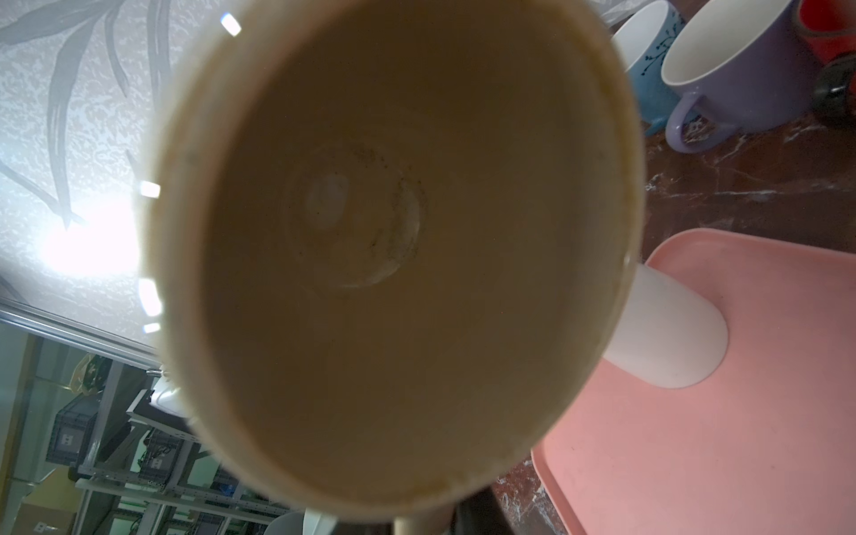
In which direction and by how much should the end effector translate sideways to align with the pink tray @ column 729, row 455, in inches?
Right by 8.2 inches.

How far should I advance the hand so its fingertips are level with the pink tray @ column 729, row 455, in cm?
6.7 centimetres.

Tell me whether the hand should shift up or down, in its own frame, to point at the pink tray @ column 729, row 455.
Down.

